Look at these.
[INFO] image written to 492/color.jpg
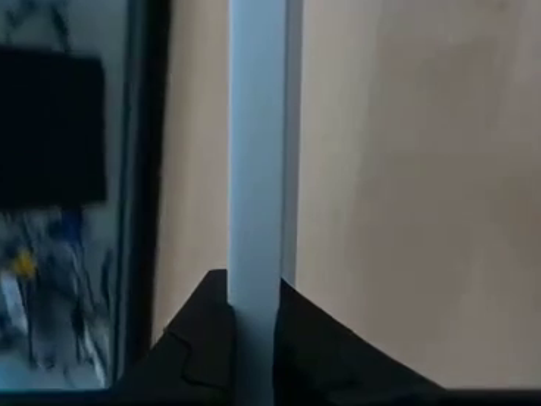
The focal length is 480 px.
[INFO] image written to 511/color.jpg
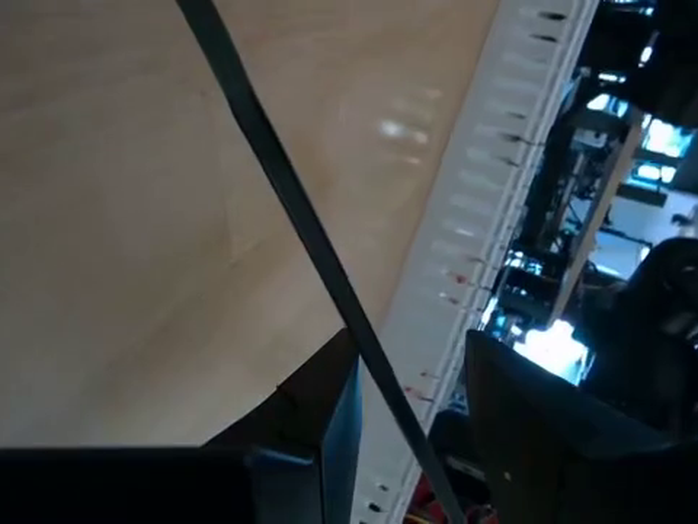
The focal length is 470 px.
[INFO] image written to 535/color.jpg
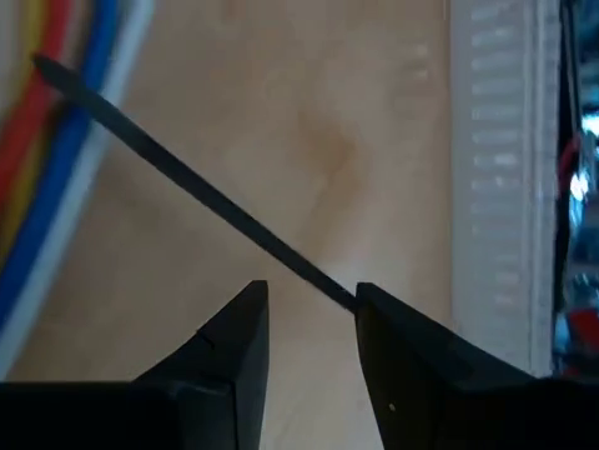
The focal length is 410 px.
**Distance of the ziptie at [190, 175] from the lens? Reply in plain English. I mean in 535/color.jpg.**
11.1 cm.

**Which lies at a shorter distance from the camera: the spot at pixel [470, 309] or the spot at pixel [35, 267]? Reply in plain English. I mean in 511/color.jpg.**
I'd say the spot at pixel [35, 267].

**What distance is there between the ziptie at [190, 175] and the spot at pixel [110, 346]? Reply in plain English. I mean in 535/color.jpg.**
Around 4.9 cm, point to point.

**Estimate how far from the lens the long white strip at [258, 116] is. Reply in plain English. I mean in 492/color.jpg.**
7.5 cm, roughly.

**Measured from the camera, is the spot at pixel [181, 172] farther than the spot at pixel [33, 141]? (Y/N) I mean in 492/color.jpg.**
N

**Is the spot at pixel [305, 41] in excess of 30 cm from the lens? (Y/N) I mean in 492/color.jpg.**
N

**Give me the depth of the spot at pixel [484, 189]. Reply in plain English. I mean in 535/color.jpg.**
That's 26.0 cm.

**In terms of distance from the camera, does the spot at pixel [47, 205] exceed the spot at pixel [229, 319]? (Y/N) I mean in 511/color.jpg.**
N

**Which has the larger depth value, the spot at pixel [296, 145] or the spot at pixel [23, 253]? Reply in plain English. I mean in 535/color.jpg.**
It would be the spot at pixel [296, 145].

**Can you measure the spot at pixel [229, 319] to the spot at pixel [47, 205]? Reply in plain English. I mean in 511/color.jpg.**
The distance is about 6.4 cm.

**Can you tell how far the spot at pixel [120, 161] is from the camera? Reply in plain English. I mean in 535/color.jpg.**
It's about 9.8 cm away.

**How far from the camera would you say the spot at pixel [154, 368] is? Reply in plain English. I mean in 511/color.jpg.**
11.2 cm from the camera.

